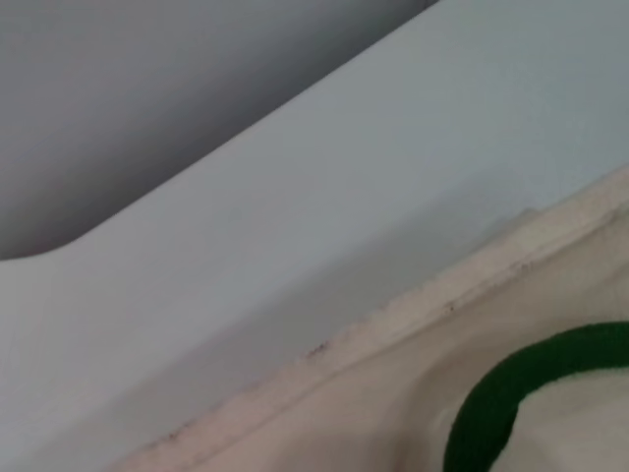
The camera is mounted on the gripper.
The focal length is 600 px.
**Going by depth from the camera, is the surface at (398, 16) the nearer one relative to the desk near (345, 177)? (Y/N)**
N.

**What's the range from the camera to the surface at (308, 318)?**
It's 25.2 centimetres away.

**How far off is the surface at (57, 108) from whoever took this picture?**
About 25.4 centimetres from the camera.

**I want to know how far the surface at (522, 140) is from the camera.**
29.8 centimetres.

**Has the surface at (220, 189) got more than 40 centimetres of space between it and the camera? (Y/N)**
N.

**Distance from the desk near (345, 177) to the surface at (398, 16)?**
approx 15.0 centimetres

